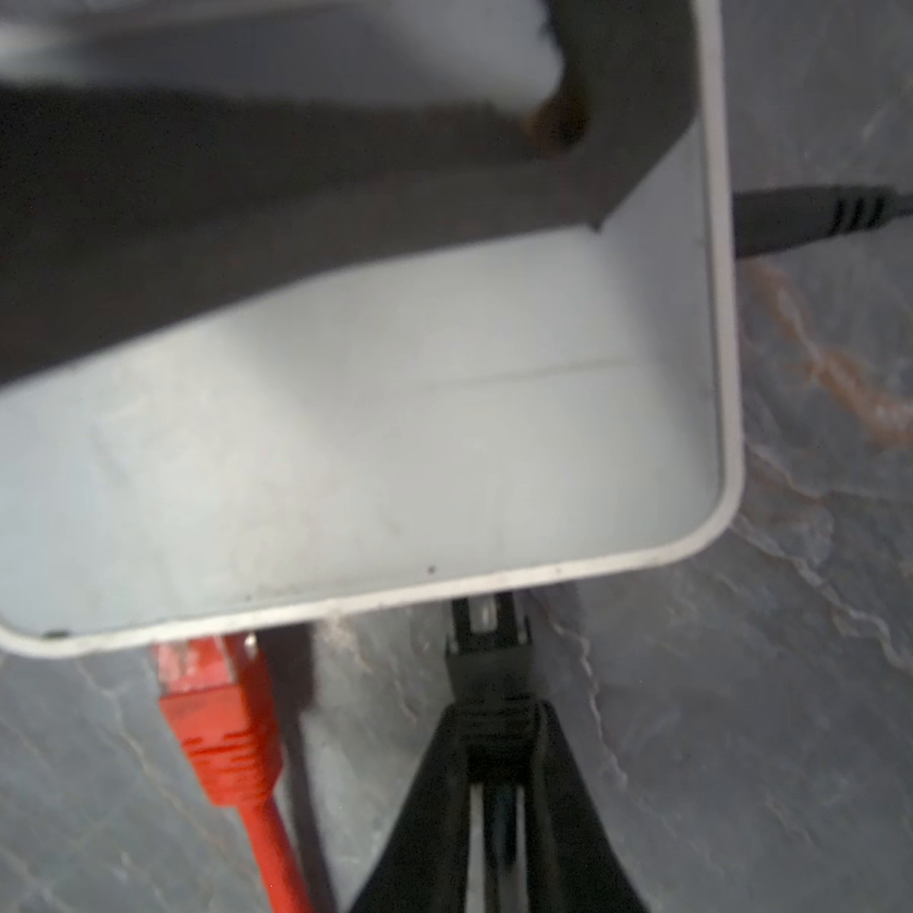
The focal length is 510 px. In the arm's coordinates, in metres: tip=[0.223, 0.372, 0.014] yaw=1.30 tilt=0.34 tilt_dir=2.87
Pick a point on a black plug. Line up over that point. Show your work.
Black plug: at (488, 664)
Spot straight below the gripper: (488, 731)
Gap right in the picture ≈ -0.001 m
Gap up in the picture ≈ 0.018 m
Picture right, in the arm's axes = (cos(yaw), sin(yaw)) = (cos(1.30), sin(1.30)) = (0.267, 0.964)
Picture up, in the arm's axes = (-sin(yaw), cos(yaw)) = (-0.964, 0.267)
Move = gap right × picture right + gap up × picture up = -0.001 × (0.267, 0.964) + 0.018 × (-0.964, 0.267) = (-0.018, 0.004) m
Goal = tip + move = (0.223, 0.372) + (-0.018, 0.004) = (0.205, 0.376) m
Length of the move = √((-0.018)² + 0.004²) = 0.018 m
Lined up before moving (within 0.02 m)? 0.018 < 0.02, so yes
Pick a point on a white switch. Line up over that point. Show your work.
White switch: at (348, 442)
Spot straight below the gripper: (488, 731)
Gap right in the picture ≈ -0.019 m
Gap up in the picture ≈ 0.053 m
Picture right, in the arm's axes = (cos(yaw), sin(yaw)) = (cos(1.30), sin(1.30)) = (0.267, 0.964)
Picture up, in the arm's axes = (-sin(yaw), cos(yaw)) = (-0.964, 0.267)
Move = gap right × picture right + gap up × picture up = -0.019 × (0.267, 0.964) + 0.053 × (-0.964, 0.267) = (-0.056, -0.004) m
Goal = tip + move = (0.223, 0.372) + (-0.056, -0.004) = (0.167, 0.368) m
Length of the move = √((-0.056)² + (-0.004)²) = 0.056 m
Lined up before moving (within 0.02 m)? 0.056 ≥ 0.02, so no
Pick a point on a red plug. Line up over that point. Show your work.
Red plug: at (215, 712)
Spot straight below the gripper: (488, 731)
Gap right in the picture ≈ -0.046 m
Gap up in the picture ≈ 0.009 m
Picture right, in the arm's axes = (cos(yaw), sin(yaw)) = (cos(1.30), sin(1.30)) = (0.267, 0.964)
Picture up, in the arm's axes = (-sin(yaw), cos(yaw)) = (-0.964, 0.267)
Move = gap right × picture right + gap up × picture up = -0.046 × (0.267, 0.964) + 0.009 × (-0.964, 0.267) = (-0.021, -0.042) m
Goal = tip + move = (0.223, 0.372) + (-0.021, -0.042) = (0.202, 0.330) m
Length of the move = √((-0.021)² + (-0.042)²) = 0.047 m
Lined up before moving (within 0.02 m)? 0.047 ≥ 0.02, so no
